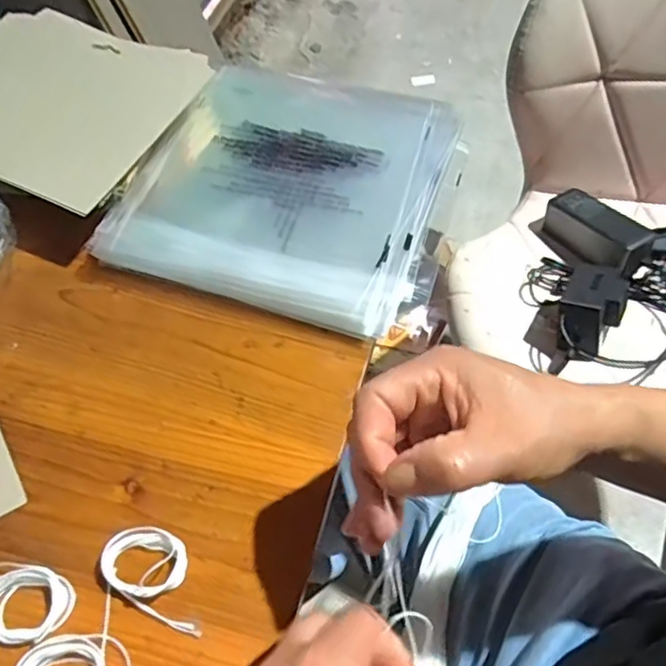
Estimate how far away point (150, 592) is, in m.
0.312
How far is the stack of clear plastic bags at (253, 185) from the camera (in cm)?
45.2
